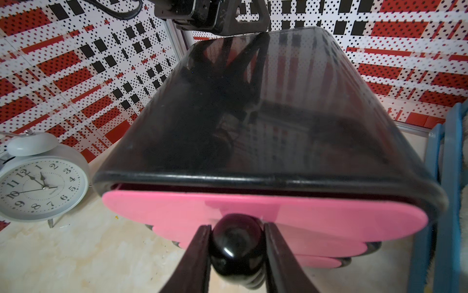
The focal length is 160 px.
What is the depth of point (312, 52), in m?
0.146
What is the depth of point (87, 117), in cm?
40.9
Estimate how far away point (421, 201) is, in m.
0.066
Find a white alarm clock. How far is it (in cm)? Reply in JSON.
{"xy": [44, 181], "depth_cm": 26.0}
